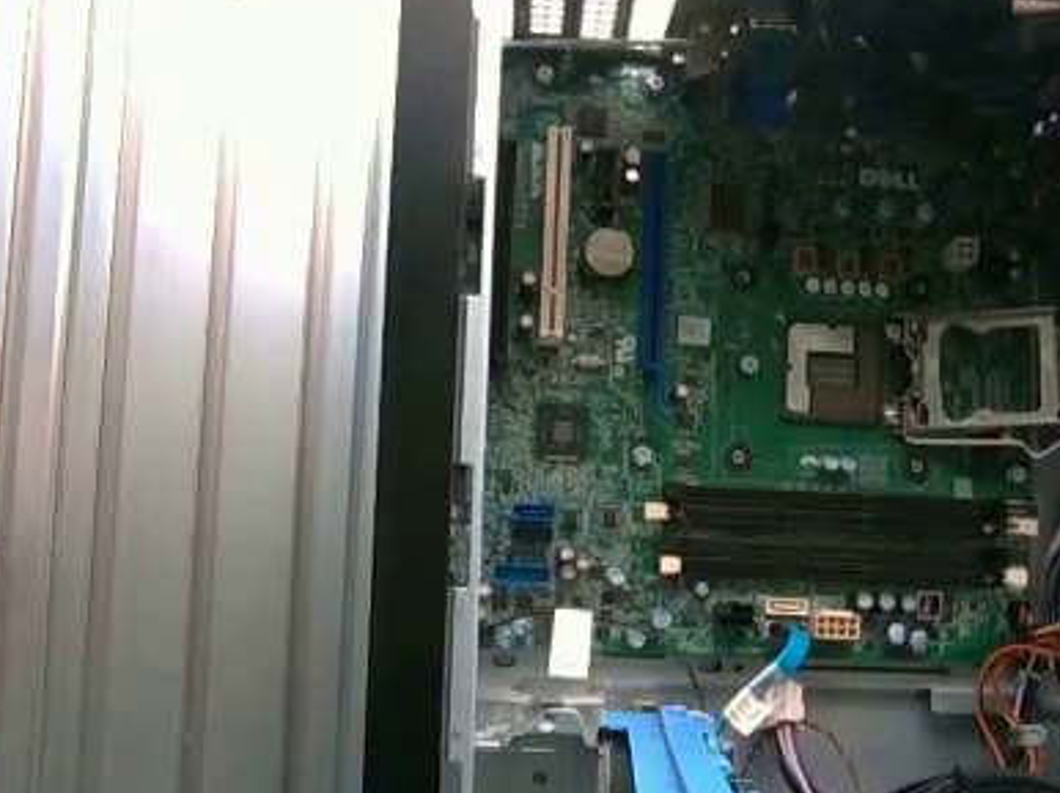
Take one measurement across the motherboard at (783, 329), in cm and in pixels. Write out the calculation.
Real span ≈ 21.6 cm
Edges: (770, 638), (792, 120)
Span in pixels = √((792 − 770)² + (638 − 120)²) = 518 px
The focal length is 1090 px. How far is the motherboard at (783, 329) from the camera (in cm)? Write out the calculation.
Depth = focal length × real span ÷ span in pixels = 1090 × 21.6 ÷ 518 = 45.5 cm
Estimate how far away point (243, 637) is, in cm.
43.7
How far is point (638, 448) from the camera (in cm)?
43.8
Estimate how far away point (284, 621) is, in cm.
43.9
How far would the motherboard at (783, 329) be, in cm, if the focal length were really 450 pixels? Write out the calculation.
Depth = focal length × real span ÷ span in pixels = 450 × 21.6 ÷ 518 = 18.8 cm
